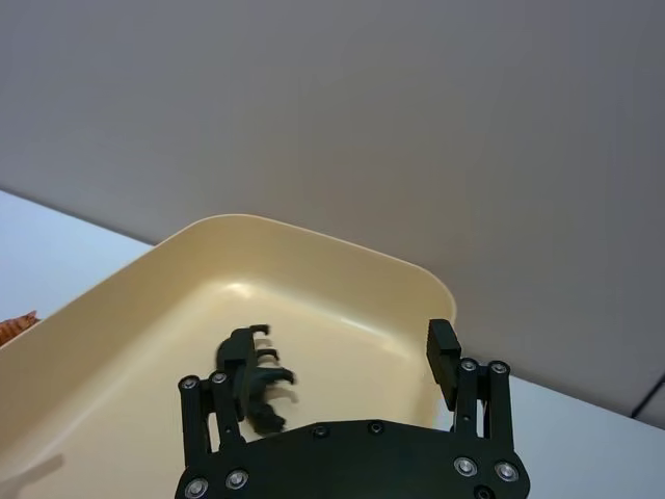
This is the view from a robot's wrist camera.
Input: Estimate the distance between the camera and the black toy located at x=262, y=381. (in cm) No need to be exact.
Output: 31cm
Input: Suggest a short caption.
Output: A robot gripper reaches over a pale bin holding a dark figure.
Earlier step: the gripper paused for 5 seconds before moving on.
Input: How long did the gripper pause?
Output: It paused for 5 seconds.
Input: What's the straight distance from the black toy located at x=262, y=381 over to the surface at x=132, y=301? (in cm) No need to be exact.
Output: 12cm
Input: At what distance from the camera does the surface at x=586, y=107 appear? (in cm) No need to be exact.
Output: 25cm
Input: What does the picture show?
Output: A black two-fingered gripper is held over a cream-coloured plastic bin with a small dark toy-like figure lying in it, on a white surface beside a grey wall.
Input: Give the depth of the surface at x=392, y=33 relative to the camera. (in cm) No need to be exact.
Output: 27cm
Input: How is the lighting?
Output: The lighting is soft and rather dim, with a few bright reflections on the glossy plastic.
